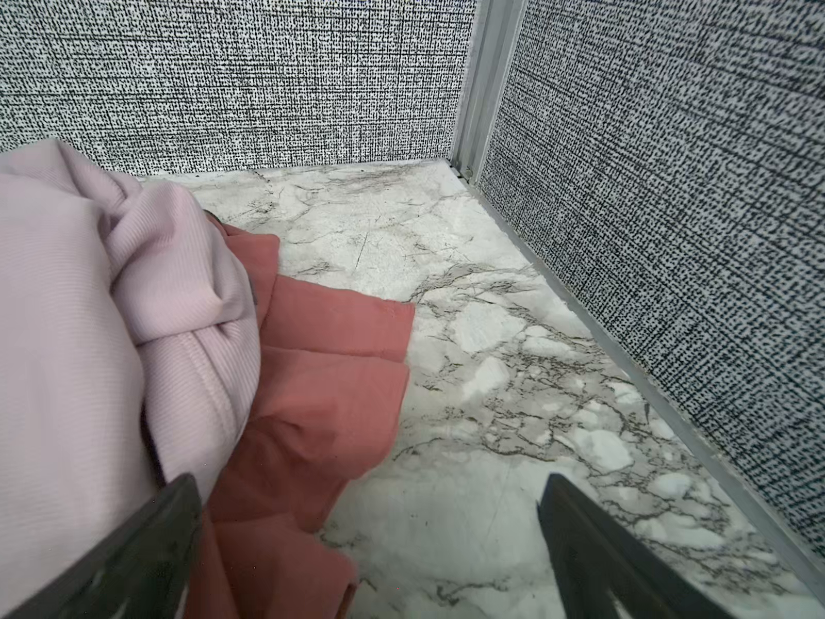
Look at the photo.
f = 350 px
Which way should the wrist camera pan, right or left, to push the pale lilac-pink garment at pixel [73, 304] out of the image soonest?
Right.
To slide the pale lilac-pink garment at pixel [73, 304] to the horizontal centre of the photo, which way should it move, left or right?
Right.
